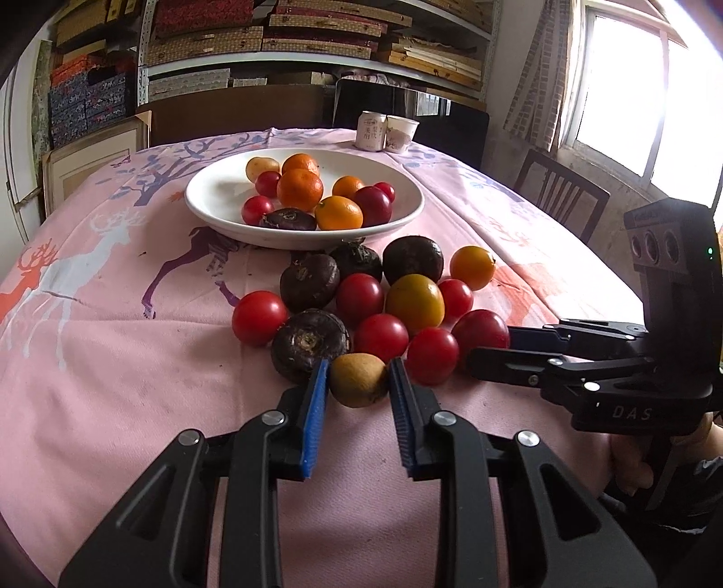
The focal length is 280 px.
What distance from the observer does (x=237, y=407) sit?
0.12 metres

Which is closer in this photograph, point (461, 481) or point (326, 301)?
point (461, 481)

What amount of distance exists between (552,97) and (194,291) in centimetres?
167.9

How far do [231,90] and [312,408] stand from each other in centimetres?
136.7

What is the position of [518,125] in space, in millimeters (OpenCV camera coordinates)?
(923, -997, 1178)

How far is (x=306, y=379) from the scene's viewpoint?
128 mm

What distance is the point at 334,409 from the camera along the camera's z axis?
130 millimetres

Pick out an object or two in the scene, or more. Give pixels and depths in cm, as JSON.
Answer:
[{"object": "pink tablecloth", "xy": [136, 371], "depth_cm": 12.2}, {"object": "small brown fruit", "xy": [358, 379], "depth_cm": 11.1}, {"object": "red tomato", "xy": [432, 355], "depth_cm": 13.9}, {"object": "dark round fruit", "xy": [310, 344], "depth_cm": 13.8}, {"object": "white bowl", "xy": [213, 199], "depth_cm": 26.0}]

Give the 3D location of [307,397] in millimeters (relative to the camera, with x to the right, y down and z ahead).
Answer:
(-17, 34, 91)

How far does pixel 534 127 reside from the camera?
107.0 cm

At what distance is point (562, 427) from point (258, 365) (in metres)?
0.19

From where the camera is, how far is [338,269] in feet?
0.57

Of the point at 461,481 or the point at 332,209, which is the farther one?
the point at 332,209

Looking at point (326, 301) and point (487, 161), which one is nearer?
point (326, 301)

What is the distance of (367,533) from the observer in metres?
0.08

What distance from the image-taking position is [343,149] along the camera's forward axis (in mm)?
540

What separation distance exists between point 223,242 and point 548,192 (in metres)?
1.04

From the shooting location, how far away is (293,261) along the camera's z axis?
21.9 cm
